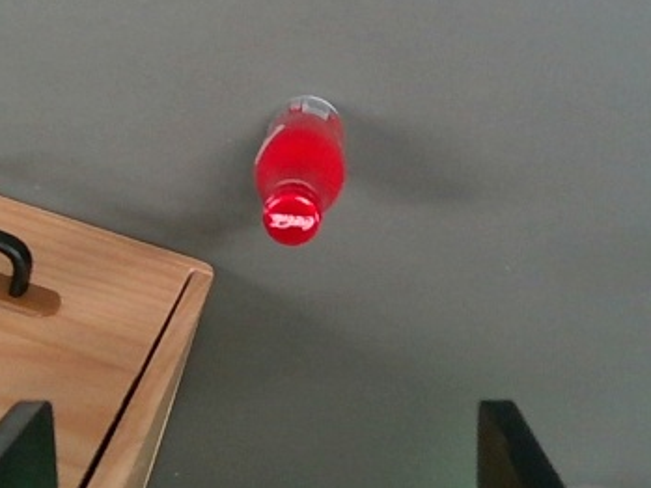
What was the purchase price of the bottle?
The photo cannot show that.
So how far away from us is the bottle located at <301, 170> in this picture? A rough figure will do. Tell me briefly.
Depth: 375 millimeters.
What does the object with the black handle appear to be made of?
It appears to be made of wood.
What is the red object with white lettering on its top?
It is a bottle with a red cap.
